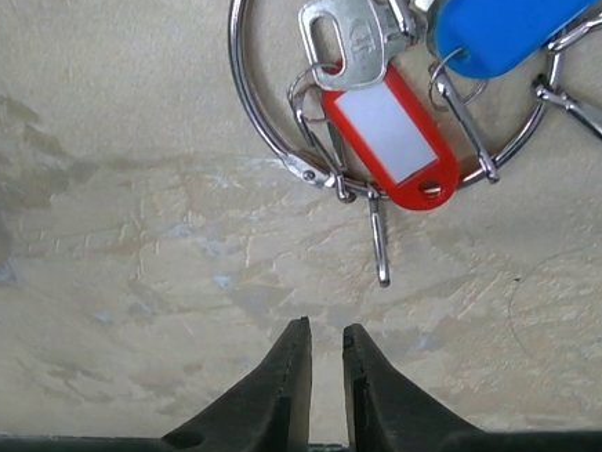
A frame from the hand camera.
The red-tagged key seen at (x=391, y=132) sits one hundred forty-eight millimetres from the camera.
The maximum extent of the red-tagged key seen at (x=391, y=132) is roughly thirty-nine millimetres.
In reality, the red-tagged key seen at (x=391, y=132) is twenty-two millimetres wide.
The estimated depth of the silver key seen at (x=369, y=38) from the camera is one hundred thirty-five millimetres.
